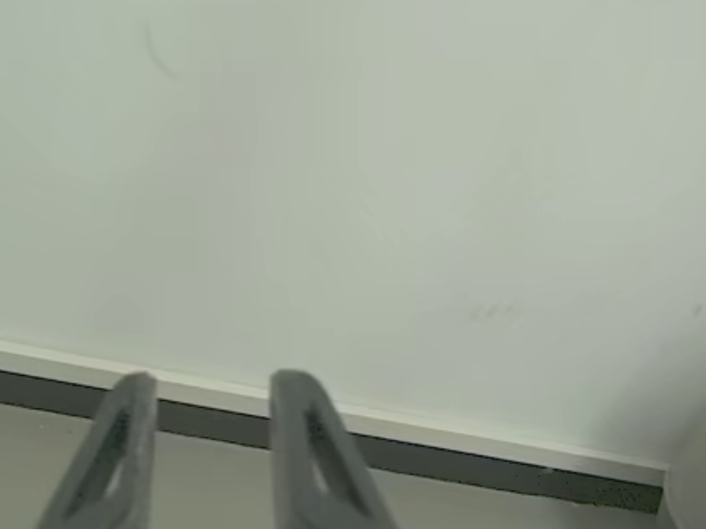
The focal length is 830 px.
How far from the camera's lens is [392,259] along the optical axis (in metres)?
0.721

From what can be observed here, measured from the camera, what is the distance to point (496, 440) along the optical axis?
0.846 meters

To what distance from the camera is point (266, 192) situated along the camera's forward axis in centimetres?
66.4

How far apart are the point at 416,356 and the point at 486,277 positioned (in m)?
0.097

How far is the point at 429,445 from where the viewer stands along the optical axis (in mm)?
829

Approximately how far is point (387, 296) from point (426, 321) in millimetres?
48

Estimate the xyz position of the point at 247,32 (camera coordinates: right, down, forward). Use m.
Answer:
(-0.077, -0.167, 0.600)

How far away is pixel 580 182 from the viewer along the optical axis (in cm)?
72.2

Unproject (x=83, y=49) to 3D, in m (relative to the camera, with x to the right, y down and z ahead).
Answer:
(-0.193, -0.155, 0.576)

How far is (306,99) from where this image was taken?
63.4cm

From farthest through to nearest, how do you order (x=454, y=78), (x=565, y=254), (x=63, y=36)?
(x=565, y=254) > (x=454, y=78) > (x=63, y=36)

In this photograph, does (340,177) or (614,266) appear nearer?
(340,177)

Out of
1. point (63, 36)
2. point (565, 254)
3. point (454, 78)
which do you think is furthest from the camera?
point (565, 254)

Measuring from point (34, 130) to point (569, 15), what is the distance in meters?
0.403

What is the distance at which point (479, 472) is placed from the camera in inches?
33.93

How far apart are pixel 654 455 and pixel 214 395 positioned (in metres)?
0.466

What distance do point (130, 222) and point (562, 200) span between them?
35.7cm

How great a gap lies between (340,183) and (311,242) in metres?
0.056

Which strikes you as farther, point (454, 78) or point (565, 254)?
point (565, 254)

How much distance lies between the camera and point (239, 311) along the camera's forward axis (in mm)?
713

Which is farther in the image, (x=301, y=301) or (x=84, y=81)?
(x=301, y=301)

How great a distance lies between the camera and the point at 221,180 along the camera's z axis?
649 mm

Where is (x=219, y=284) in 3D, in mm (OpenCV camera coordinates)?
(-114, 17, 695)
